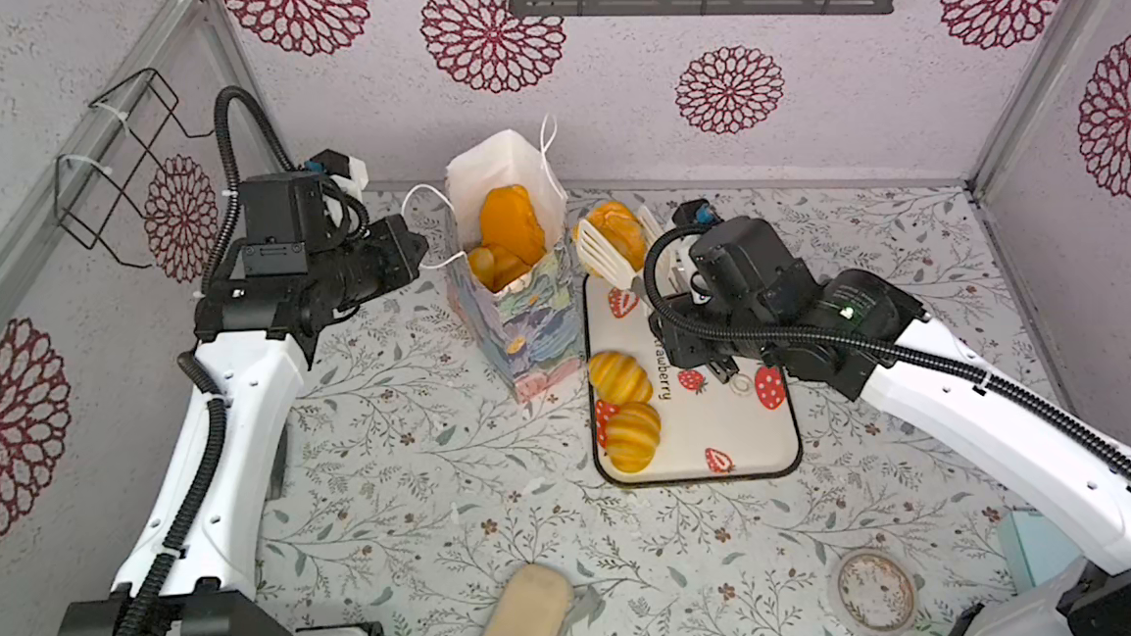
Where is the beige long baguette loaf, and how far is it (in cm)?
(527, 612), 79.2 cm
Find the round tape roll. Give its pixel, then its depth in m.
(873, 594), 0.832 m
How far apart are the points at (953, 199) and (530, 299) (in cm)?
79.6
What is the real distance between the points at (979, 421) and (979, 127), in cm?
88.9
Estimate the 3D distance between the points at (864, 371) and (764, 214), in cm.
74.0
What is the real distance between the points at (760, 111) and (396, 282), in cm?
71.7
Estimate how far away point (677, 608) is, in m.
0.821
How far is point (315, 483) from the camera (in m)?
0.913
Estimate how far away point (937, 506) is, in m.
0.895
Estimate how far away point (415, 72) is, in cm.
110.7
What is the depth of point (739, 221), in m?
0.561
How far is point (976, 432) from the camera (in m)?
0.466
